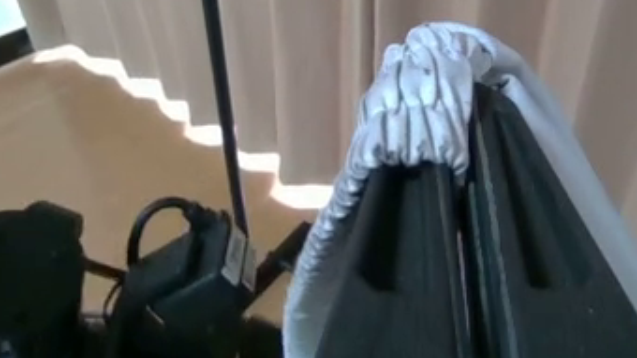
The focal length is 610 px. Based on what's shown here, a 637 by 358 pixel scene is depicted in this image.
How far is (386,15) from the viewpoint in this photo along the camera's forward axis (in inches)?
34.78

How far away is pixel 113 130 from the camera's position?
1505mm

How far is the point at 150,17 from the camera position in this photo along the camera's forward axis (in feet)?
4.028

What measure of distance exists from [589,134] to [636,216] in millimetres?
159

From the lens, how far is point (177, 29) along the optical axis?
117.7cm

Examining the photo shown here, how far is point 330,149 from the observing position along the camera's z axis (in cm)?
118.3

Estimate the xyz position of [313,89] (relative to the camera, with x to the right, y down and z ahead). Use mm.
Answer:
(-5, -161, 1082)

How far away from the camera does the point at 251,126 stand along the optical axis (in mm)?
1296

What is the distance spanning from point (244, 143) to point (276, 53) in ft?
1.114

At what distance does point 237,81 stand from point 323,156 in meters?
0.230

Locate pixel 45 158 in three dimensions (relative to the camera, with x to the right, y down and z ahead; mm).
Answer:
(-607, -51, 1463)

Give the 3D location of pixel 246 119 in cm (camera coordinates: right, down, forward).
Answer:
(-14.6, -12.7, 129.8)

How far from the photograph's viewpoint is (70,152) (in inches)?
57.63

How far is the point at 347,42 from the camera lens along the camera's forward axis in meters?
0.988

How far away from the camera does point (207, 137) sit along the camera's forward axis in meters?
1.423
